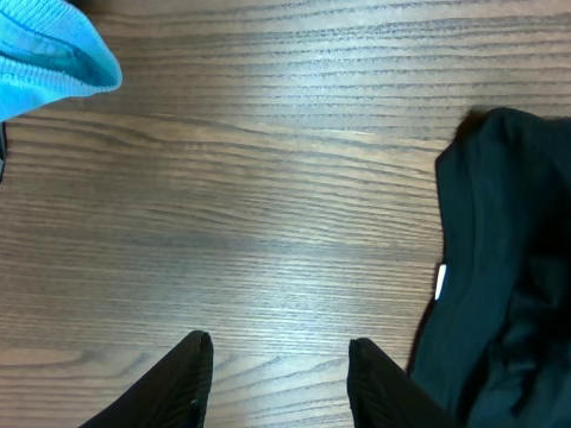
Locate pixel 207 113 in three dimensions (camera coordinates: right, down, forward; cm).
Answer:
(-4.4, -5.7, 22.0)

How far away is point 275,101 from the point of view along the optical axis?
0.221 m

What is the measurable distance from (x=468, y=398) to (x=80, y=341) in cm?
29.6

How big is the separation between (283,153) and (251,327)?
124 mm

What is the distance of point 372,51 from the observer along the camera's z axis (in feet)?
0.713

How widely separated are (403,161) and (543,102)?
0.302 feet

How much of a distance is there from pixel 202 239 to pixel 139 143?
0.069m

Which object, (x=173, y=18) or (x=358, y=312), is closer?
(x=173, y=18)

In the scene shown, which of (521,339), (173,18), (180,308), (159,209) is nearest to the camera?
(173,18)

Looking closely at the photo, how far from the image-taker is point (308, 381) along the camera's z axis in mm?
290

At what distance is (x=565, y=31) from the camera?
0.223 meters

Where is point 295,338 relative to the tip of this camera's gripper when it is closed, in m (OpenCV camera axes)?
(0.009, 0.055, 0.181)

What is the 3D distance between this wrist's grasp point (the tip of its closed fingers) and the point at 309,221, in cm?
15.6

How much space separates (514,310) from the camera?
281 millimetres

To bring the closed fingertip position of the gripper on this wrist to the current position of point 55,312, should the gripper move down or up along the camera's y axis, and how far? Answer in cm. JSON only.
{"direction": "down", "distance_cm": 3.1}

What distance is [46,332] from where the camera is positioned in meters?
0.257

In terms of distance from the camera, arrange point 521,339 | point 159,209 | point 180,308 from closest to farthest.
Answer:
point 159,209 < point 180,308 < point 521,339

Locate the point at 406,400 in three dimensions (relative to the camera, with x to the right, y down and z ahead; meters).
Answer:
(0.020, 0.030, 0.062)

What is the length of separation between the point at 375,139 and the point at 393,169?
23 mm

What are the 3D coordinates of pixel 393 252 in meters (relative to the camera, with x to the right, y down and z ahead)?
(0.072, 0.026, 0.261)

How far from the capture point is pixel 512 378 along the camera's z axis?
296 mm

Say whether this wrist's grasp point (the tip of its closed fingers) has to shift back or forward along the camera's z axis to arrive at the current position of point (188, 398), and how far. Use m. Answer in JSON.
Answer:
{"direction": "back", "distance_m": 0.020}

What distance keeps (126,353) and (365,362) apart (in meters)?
0.238

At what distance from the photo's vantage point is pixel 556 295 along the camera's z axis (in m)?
0.275

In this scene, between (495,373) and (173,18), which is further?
(495,373)

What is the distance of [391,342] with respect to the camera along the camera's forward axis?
0.937ft

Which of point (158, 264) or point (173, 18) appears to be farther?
point (158, 264)
